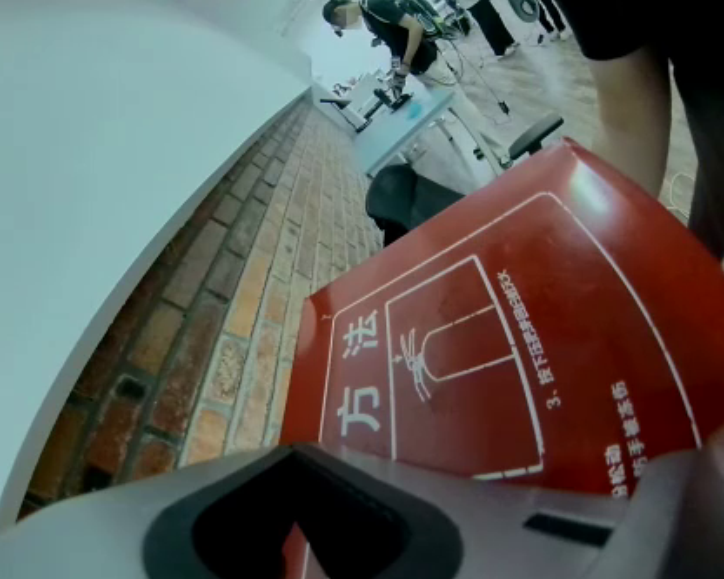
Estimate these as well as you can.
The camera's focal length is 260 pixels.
The camera is separated from the box seen at (519, 338) by 9 cm.
The difference in camera distance, the spot at pixel (166, 101) minus the spot at pixel (67, 409), is 22 cm.
In this image, the depth of the spot at pixel (430, 298) is roughly 13 cm.
The spot at pixel (312, 254) lies at roughly 72 cm from the camera.
The camera is separated from the spot at pixel (418, 91) by 209 cm.
The camera depth at the spot at pixel (107, 447) is 17 cm.
From where the picture was taken, the spot at pixel (512, 343) is about 10 cm away.
